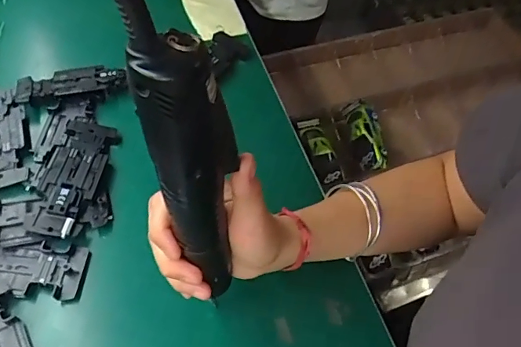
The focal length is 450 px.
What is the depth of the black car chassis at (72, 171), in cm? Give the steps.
Endpoints: (89, 121), (63, 238)
Physical span ≈ 11.1 cm
Span in the image = √((89 - 63)² + (238 - 121)²) = 120 px
Distance from the camera = focal length · physical span / span in the image = 450 · 11.1 / 120 = 41.6 cm
